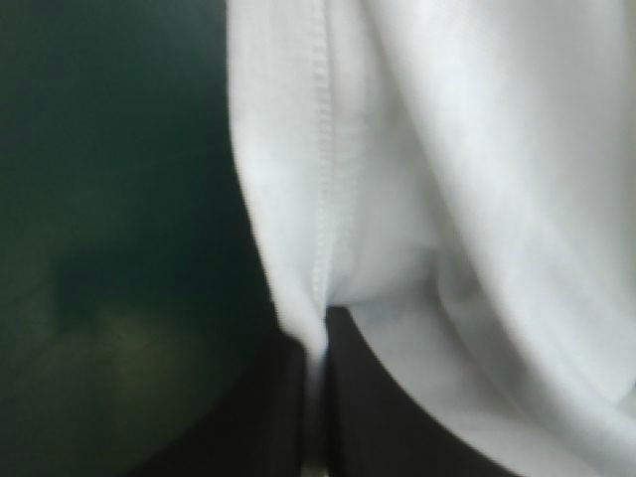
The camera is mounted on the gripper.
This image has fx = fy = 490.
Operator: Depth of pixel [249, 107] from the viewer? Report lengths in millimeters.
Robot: roughly 109 millimeters
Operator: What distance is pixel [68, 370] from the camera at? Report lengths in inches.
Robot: roughly 4.6 inches
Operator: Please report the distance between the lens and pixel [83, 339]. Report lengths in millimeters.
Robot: roughly 116 millimeters
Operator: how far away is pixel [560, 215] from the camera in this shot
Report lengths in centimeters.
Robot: roughly 12.8 centimeters
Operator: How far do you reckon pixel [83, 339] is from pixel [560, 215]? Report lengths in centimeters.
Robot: roughly 12.2 centimeters
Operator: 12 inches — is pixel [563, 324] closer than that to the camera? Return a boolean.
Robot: true
